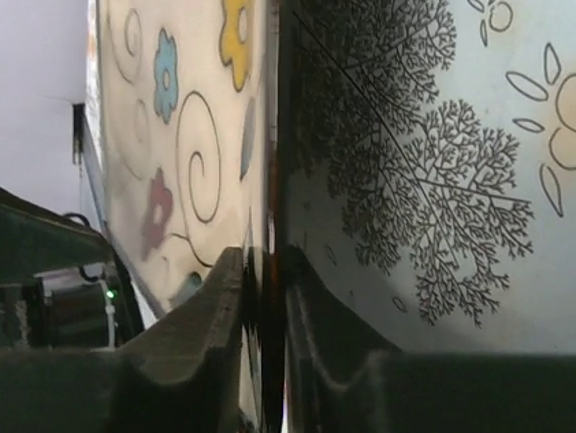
**Question:** Tell me the distance from the viewpoint to the spot at pixel x=156, y=345. I need it in m. Just the number.
**Answer:** 0.081

**Question:** Tell me the distance from the viewpoint to the spot at pixel x=400, y=259. I need it in m. Just the number.
**Answer:** 0.136

**Question:** Tell me the distance from the viewpoint to the spot at pixel x=495, y=228. I need it in m. Just the number.
**Answer:** 0.109

**Question:** Tell me the distance from the viewpoint to the spot at pixel x=467, y=107. I need it in m. Just the number.
**Answer:** 0.111

**Question:** Tell me the distance from the viewpoint to the spot at pixel x=133, y=189. I need it in m. Just the number.
**Answer:** 0.269

**Question:** Tell me the distance from the viewpoint to the spot at pixel x=304, y=188. I need it in m. Just the number.
**Answer:** 0.177

**Question:** What's the depth of the spot at pixel x=485, y=170 in this frame? I need it in m. Just the number.
**Answer:** 0.109

**Question:** The spot at pixel x=485, y=170 is how far from the spot at pixel x=495, y=228? I need it in m. Just the number.
**Answer:** 0.012

